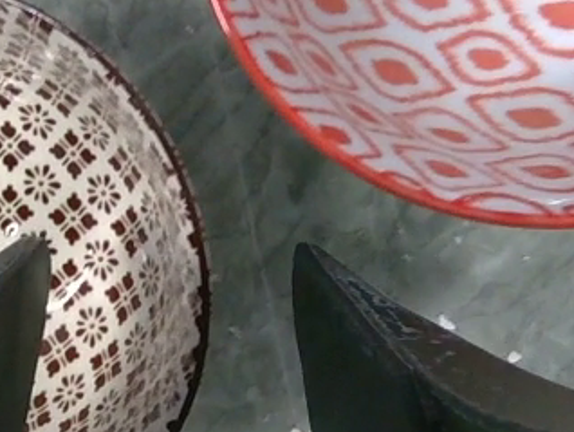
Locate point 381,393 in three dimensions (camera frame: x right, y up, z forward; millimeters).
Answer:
(11, -21, 90)

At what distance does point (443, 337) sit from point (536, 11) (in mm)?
86

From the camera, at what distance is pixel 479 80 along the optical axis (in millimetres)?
158

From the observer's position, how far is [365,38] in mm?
156

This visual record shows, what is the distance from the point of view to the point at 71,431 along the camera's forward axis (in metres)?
0.154

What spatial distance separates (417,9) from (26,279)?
0.102 m

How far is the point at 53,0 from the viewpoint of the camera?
0.174 meters

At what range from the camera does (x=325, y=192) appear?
18.0 centimetres

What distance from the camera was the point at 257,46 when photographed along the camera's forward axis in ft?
0.397

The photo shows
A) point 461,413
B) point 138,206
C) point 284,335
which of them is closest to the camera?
point 461,413

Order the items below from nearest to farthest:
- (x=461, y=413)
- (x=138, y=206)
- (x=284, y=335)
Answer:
(x=461, y=413)
(x=138, y=206)
(x=284, y=335)

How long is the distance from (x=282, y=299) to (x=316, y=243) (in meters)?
0.017

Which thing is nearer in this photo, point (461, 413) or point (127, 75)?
point (461, 413)

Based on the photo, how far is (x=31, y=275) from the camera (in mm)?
141

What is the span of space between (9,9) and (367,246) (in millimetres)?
104

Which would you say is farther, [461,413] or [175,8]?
[175,8]

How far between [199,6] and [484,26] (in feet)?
0.219

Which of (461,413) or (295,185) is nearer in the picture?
(461,413)

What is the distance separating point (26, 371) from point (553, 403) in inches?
3.98

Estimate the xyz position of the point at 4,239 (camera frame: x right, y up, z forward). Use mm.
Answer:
(-72, -6, 174)

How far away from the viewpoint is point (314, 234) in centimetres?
18.1

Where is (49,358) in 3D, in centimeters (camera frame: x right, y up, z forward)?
(-5.9, -3.6, 17.2)

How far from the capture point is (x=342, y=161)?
0.399ft
